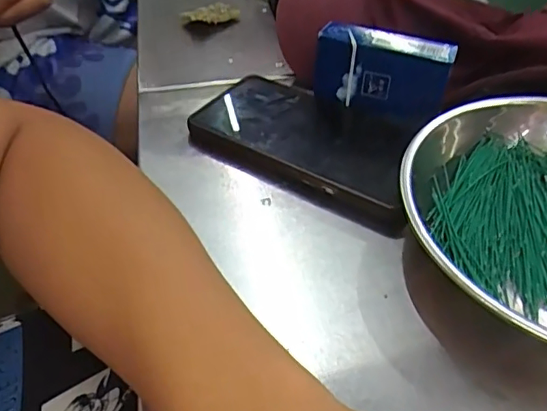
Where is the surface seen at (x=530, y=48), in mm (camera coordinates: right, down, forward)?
(170, -104, 357)

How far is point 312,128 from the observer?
357 millimetres

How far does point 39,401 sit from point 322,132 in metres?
0.255

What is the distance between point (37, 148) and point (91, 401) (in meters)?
0.171

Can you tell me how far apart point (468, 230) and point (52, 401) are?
0.279 m

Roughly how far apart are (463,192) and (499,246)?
40mm

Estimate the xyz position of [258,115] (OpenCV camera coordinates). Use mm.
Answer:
(-11, -63, 378)

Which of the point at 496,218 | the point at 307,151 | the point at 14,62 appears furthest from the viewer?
the point at 14,62

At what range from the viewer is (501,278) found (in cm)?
28.1

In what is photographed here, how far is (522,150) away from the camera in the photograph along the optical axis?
34.8 centimetres

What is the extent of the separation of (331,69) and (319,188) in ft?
0.331

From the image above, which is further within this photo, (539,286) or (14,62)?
(14,62)

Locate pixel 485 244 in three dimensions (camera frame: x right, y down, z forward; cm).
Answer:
(11.5, 2.1, 29.4)

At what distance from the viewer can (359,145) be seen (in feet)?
1.165

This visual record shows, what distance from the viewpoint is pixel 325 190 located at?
32.4 cm

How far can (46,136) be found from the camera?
0.294m

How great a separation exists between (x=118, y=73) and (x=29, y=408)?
1.539 ft

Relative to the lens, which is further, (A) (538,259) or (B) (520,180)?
(B) (520,180)

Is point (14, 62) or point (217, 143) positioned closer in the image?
point (217, 143)

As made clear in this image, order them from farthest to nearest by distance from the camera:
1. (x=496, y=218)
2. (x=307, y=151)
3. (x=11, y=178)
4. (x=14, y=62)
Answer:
1. (x=14, y=62)
2. (x=307, y=151)
3. (x=496, y=218)
4. (x=11, y=178)

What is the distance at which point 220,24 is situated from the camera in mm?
498

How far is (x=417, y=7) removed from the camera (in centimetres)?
37.9

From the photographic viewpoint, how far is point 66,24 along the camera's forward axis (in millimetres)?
743
